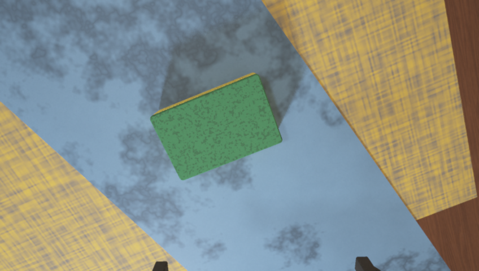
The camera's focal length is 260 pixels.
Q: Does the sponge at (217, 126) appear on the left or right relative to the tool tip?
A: left
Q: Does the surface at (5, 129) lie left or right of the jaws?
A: left
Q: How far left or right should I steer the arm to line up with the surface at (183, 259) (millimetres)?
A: left 70 millimetres
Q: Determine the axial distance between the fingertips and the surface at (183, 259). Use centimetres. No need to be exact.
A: 13 centimetres
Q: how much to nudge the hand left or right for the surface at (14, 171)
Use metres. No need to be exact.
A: left 0.22 metres
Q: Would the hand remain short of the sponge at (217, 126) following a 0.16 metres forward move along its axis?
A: no
